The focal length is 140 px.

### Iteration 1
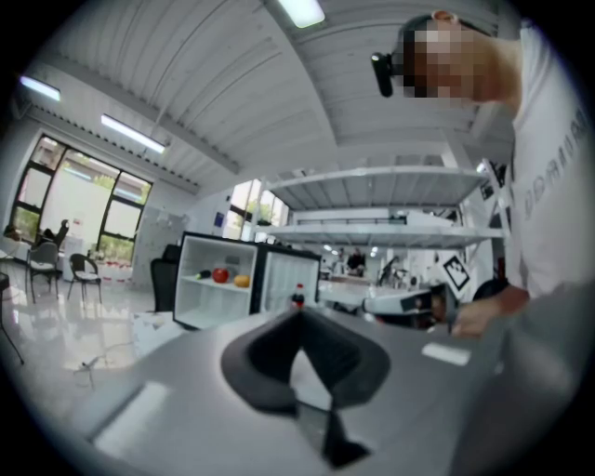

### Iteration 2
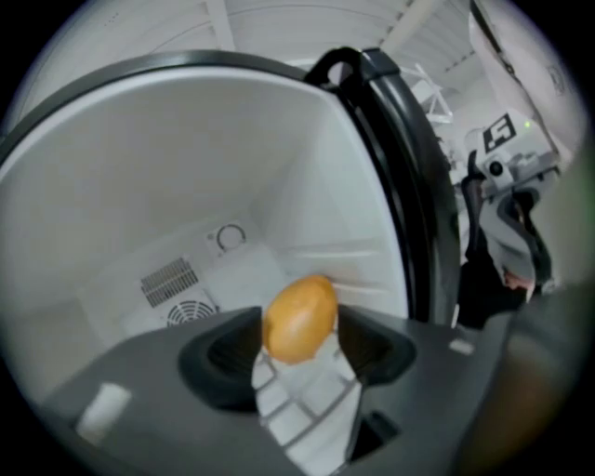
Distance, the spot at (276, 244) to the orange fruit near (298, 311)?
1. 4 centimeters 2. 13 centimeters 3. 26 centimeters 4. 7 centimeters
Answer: 2.
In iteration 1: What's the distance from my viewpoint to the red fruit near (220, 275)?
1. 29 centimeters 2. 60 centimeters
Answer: 2.
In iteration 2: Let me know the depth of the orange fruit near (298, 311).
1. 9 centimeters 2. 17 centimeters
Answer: 1.
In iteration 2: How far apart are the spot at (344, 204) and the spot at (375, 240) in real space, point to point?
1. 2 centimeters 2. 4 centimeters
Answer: 2.
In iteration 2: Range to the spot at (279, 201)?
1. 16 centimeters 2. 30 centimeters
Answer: 1.
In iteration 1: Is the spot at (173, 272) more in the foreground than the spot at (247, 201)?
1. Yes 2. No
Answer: 1.
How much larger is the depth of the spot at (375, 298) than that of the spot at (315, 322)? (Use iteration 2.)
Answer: 3 centimeters.
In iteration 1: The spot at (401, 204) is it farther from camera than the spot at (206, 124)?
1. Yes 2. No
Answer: 2.
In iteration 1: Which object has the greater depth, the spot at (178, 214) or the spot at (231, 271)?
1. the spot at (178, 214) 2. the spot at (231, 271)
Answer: 1.
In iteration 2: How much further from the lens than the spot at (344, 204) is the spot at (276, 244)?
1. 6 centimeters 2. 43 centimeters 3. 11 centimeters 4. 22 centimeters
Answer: 3.
